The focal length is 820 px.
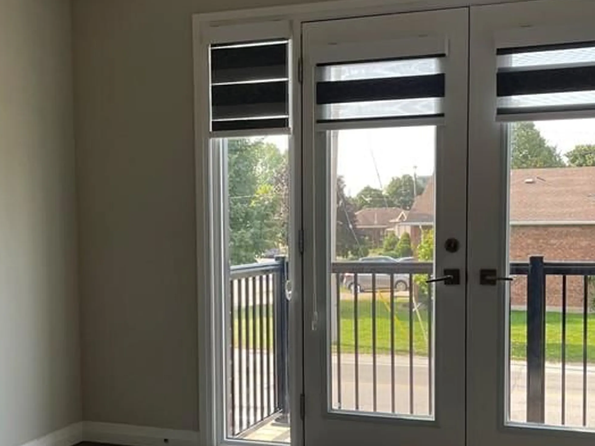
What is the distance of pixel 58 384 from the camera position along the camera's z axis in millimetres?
4053

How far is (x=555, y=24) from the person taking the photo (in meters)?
3.50

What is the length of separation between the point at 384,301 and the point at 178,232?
1.06 metres

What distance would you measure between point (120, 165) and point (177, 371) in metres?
1.08

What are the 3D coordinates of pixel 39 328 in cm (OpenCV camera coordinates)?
(-126, 51, 392)

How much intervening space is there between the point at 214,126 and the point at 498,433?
1927 mm

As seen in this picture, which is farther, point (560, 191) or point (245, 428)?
point (245, 428)

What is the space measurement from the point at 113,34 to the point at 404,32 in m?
1.46

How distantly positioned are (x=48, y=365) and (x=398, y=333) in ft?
5.63

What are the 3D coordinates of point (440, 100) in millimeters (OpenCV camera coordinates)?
(617, -529, 3663)

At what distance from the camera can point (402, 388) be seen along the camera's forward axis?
3.77 metres

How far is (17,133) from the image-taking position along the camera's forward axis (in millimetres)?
3789

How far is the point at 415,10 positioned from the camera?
3.70 m

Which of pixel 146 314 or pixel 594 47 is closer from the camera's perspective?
pixel 594 47

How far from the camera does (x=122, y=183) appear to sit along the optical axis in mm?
4134

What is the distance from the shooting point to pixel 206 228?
13.0 ft

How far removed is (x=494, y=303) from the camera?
361cm

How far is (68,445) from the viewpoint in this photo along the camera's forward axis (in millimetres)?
4070

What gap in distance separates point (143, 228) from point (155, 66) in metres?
0.80

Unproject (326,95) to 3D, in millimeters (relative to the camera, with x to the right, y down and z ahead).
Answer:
(128, -574, 3804)
